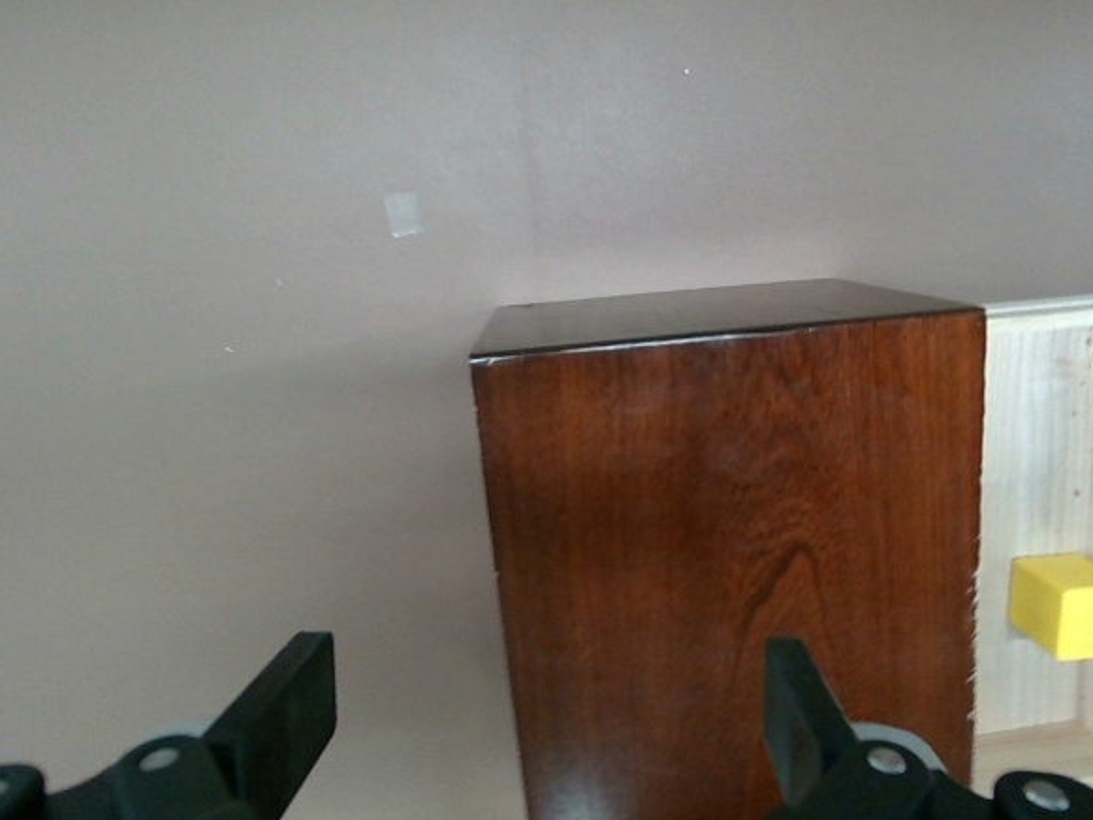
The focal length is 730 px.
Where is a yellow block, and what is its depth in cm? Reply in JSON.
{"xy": [1071, 604], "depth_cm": 45.3}
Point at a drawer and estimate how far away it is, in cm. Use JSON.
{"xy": [1071, 425], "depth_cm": 48.5}
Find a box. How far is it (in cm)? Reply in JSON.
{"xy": [742, 520], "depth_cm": 37.3}
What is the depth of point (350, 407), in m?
0.557
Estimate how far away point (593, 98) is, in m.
0.526
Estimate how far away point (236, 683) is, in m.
0.594
